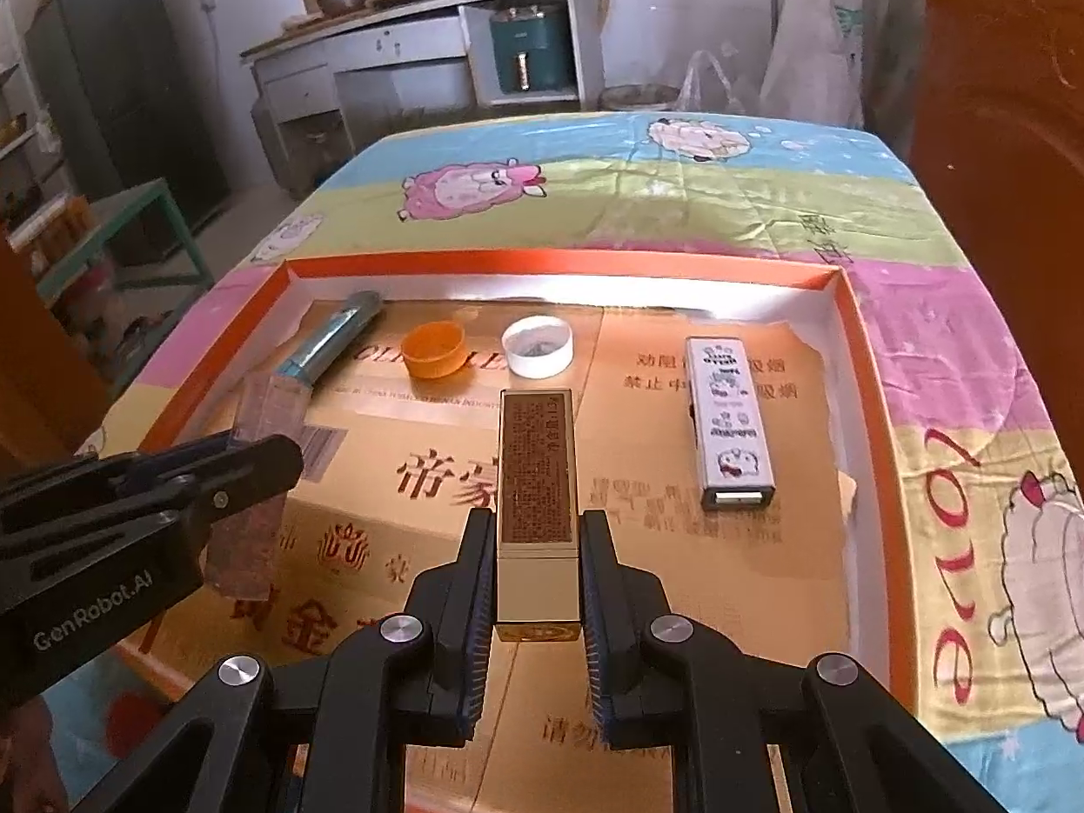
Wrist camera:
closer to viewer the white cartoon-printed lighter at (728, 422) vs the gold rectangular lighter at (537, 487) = The gold rectangular lighter.
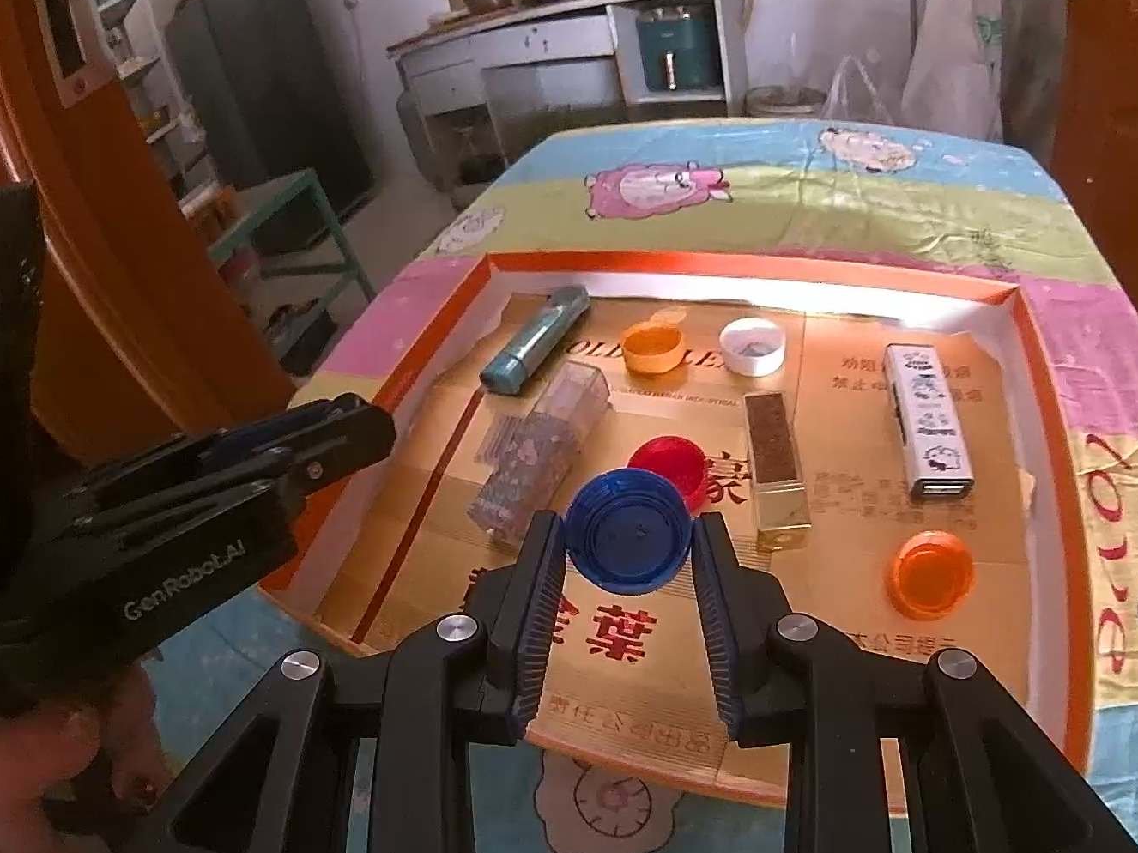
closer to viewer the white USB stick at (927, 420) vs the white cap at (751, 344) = The white USB stick.
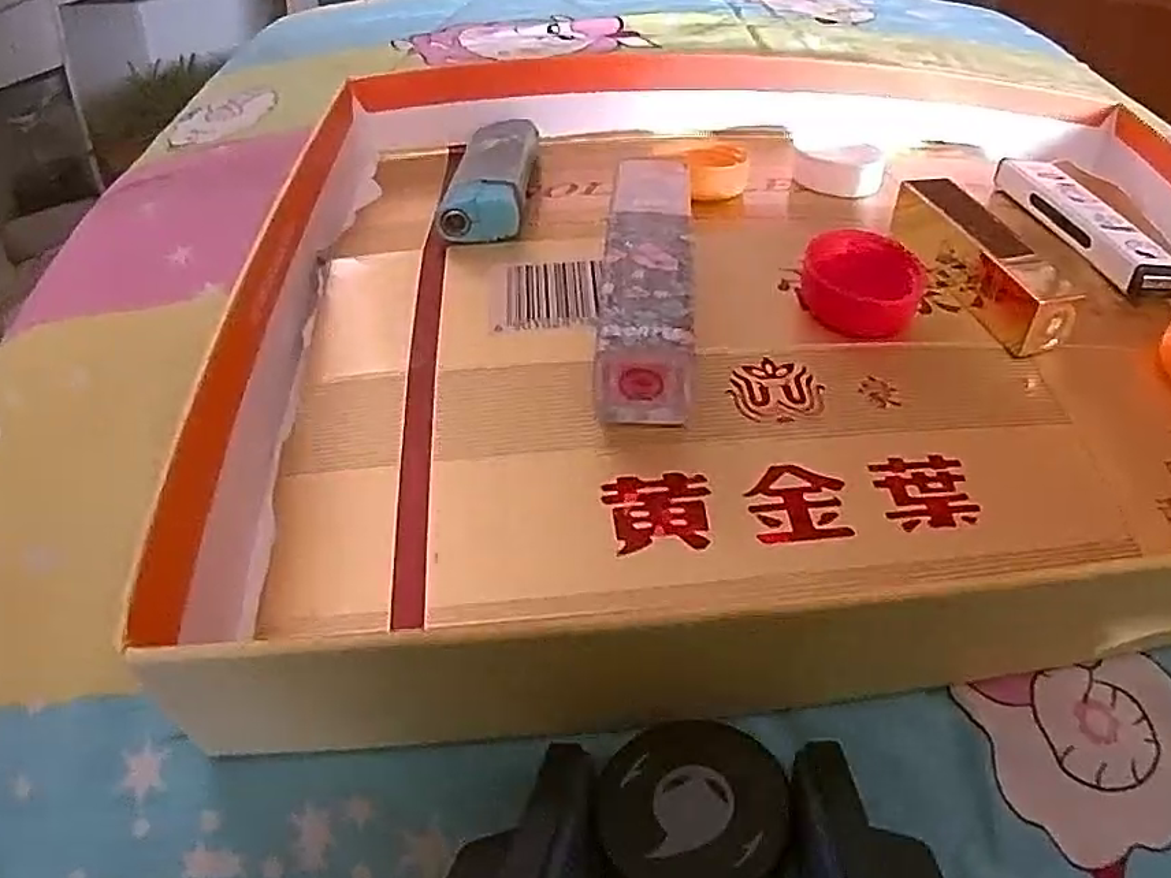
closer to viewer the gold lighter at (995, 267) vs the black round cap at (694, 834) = The black round cap.
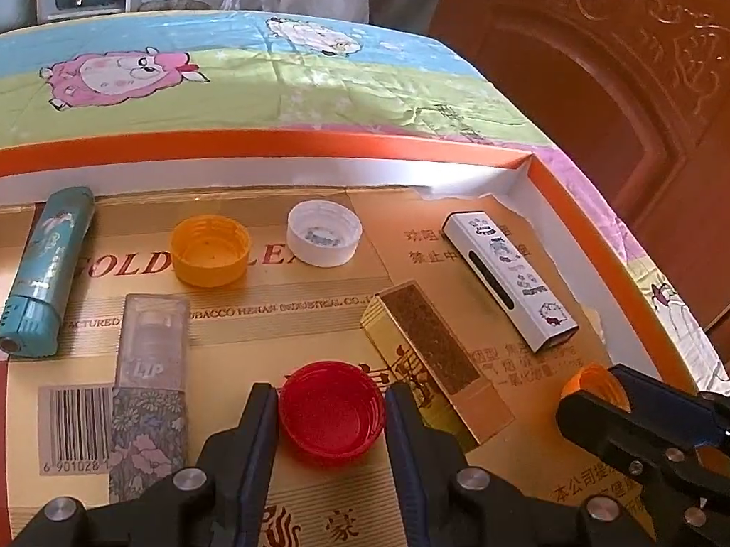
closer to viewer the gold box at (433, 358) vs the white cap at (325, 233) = The gold box.
